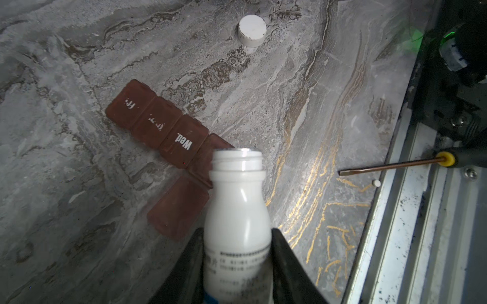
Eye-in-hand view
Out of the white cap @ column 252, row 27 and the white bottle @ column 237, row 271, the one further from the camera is the white cap.
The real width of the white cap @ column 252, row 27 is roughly 3.1 cm.
